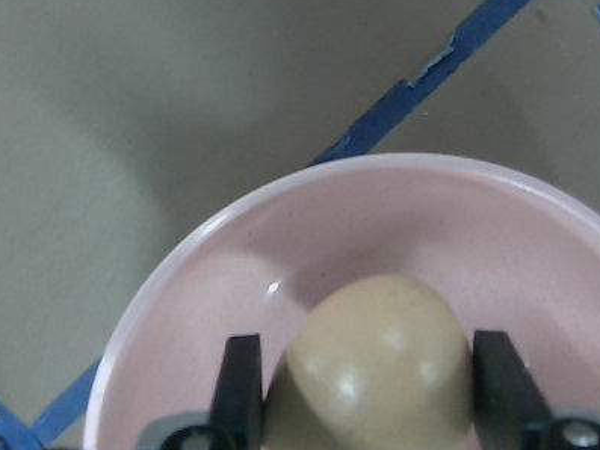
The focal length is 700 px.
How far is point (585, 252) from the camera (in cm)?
18.7
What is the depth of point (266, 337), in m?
0.224
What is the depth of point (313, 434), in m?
0.146
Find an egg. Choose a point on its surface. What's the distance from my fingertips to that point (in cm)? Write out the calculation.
Where the fingertips would meet: pixel (365, 376), depth ≈ 16.0 cm
Egg: pixel (369, 396), depth ≈ 14.4 cm
Ahead = object depth − fingertip depth = 14.4 − 16.0 = -1.6 cm
Right of the fingertips ≈ 0.0 cm
Down from the fingertips ≈ -0.2 cm
Total distance = √(ahead² + right² + down²) = √((-1.6)² + 0.0² + (-0.2)²) = 1.6 cm
